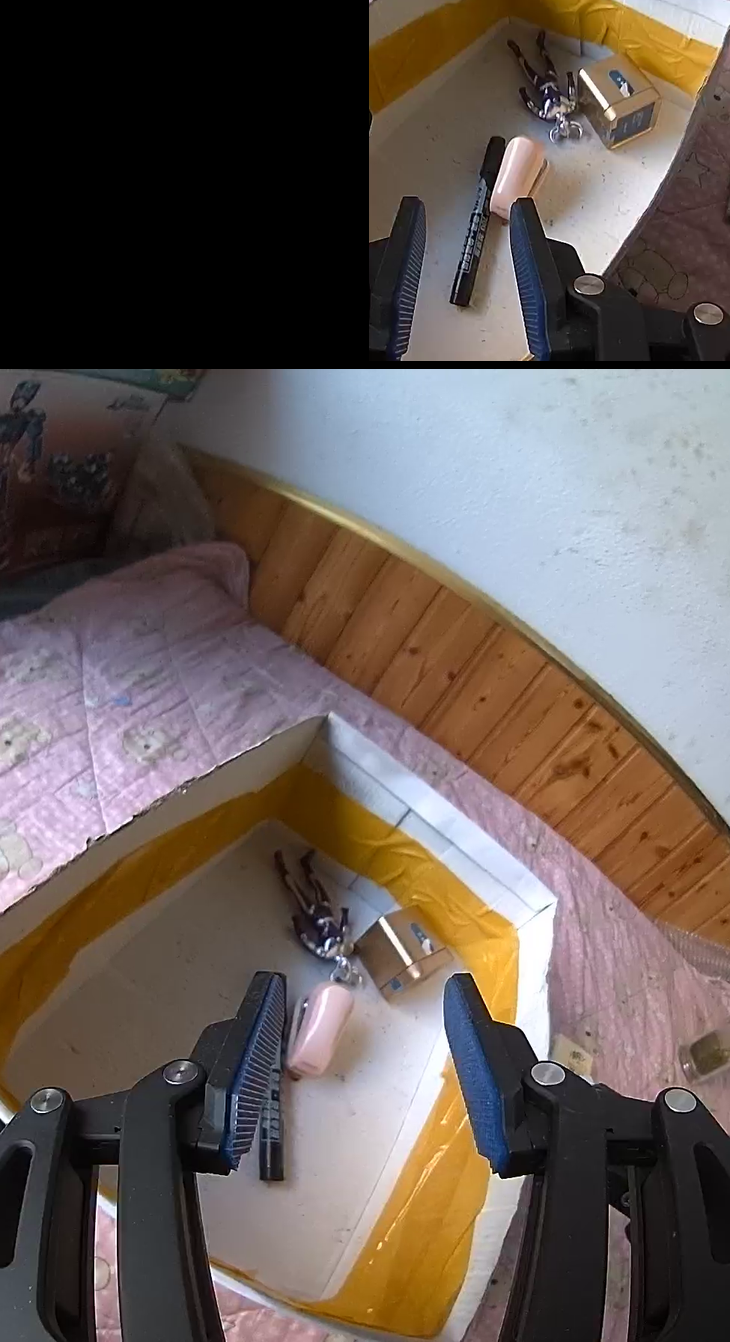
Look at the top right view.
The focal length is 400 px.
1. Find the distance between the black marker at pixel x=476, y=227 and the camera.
Roughly 28.3cm.
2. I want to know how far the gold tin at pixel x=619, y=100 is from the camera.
Looks like 28.7cm.
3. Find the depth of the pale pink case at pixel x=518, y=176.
About 27.4cm.
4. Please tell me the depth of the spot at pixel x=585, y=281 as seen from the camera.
Close to 9.0cm.
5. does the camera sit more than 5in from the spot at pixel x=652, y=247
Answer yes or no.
yes
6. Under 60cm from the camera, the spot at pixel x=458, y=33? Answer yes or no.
yes
